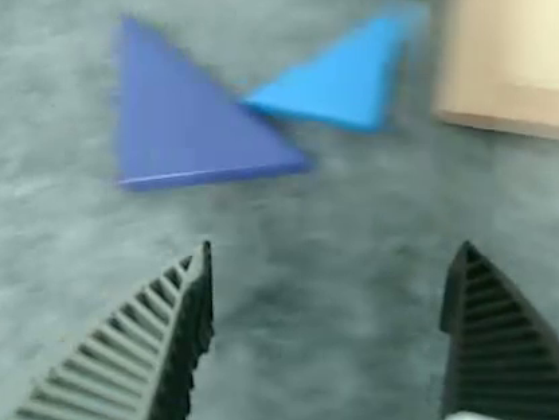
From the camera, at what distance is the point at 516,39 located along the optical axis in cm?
13.4

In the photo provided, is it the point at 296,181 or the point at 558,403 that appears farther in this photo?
the point at 296,181

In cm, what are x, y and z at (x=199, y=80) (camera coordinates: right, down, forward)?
(-1.8, -2.9, 13.3)

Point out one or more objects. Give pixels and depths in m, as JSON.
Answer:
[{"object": "purple triangle", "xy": [186, 124], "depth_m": 0.131}]

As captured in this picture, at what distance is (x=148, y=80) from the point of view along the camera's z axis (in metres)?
0.133

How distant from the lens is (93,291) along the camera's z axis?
13.7cm

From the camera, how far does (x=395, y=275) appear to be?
137 millimetres

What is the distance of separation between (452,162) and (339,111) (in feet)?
0.095

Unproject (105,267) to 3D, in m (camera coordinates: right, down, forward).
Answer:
(-0.039, 0.013, 0.138)

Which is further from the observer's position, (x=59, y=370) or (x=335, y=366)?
(x=335, y=366)

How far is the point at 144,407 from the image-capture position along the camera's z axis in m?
0.087

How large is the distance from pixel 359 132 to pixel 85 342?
0.073m

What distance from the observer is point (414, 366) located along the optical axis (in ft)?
0.446

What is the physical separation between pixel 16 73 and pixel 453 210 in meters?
0.107

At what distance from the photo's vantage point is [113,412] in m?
0.086

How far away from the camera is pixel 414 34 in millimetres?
138

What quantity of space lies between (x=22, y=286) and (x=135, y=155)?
4.0 cm
